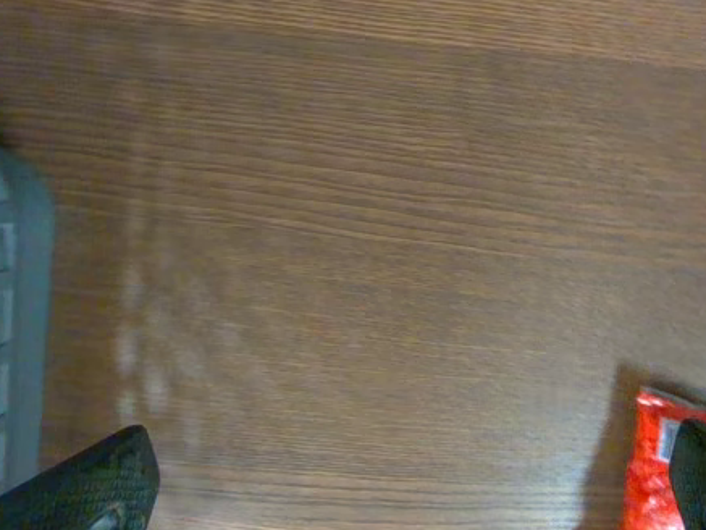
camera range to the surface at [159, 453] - 12.6 in.
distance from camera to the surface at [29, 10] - 11.5 in.
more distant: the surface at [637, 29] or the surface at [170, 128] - The surface at [170, 128].
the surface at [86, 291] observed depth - 12.2 in.
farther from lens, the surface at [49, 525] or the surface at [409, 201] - The surface at [409, 201].
